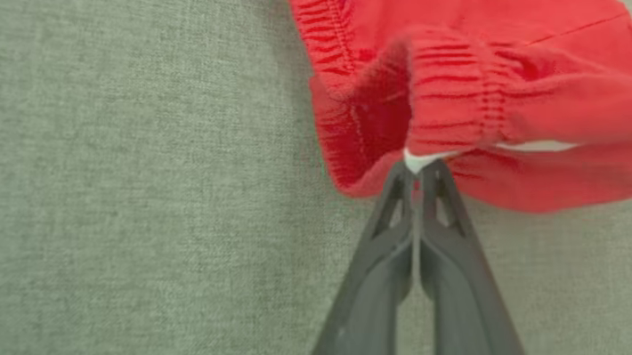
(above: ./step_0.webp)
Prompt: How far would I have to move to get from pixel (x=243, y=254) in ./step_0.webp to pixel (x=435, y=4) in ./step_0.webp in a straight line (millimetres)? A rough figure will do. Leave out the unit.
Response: 144

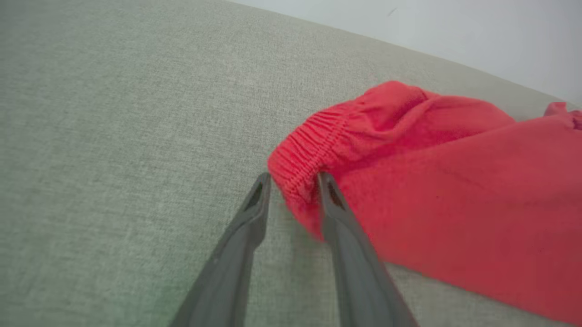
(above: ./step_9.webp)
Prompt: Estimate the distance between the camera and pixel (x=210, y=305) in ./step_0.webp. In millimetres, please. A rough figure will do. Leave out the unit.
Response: 157

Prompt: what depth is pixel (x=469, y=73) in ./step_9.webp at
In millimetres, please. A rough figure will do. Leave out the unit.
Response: 304

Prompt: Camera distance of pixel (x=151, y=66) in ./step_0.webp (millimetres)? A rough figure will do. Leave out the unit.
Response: 172

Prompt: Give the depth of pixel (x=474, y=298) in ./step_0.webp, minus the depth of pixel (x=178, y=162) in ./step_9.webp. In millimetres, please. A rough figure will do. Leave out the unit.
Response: -59

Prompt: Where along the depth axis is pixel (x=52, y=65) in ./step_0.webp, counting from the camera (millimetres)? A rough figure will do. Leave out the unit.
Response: 165

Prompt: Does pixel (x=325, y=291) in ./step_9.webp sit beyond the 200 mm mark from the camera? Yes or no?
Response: No

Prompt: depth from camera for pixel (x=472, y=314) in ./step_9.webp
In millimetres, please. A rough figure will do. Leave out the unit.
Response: 120

